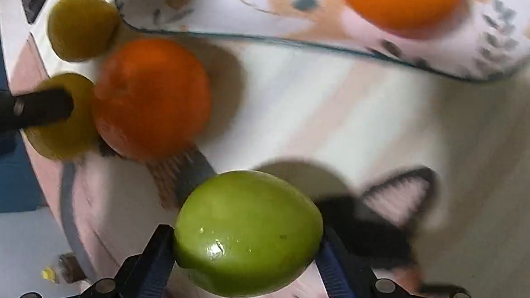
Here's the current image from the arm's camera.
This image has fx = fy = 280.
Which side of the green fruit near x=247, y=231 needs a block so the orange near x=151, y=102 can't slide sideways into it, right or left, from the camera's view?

left

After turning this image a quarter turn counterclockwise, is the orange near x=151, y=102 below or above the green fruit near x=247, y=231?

below

